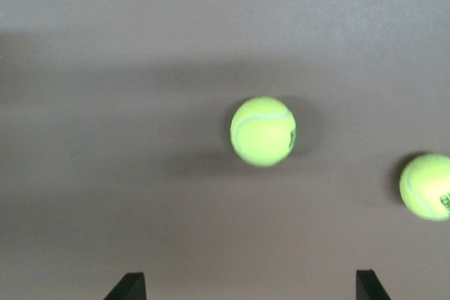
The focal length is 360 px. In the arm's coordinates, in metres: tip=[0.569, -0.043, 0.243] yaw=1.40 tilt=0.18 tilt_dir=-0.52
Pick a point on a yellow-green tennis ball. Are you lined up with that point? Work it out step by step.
Yellow-green tennis ball: at (433, 182)
Where the gripper would land: (273, 153)
Gap right in the picture ≈ 0.158 m
Gap up in the picture ≈ -0.031 m
Picture right, in the arm's axes = (cos(yaw), sin(yaw)) = (cos(1.40), sin(1.40)) = (0.170, 0.985)
Picture up, in the arm's axes = (-sin(yaw), cos(yaw)) = (-0.985, 0.170)
Move = gap right * picture right + gap up * picture up = 0.158 * (0.170, 0.985) + (-0.031) * (-0.985, 0.170) = (0.057, 0.150) m
Goal = tip + move = (0.569, -0.043) + (0.057, 0.150) = (0.626, 0.107) m
Length of the move = sqrt(0.057^2 + 0.150^2) = 0.160 m
Lined up (within 0.02 m)? 0.160 >= 0.02, so no
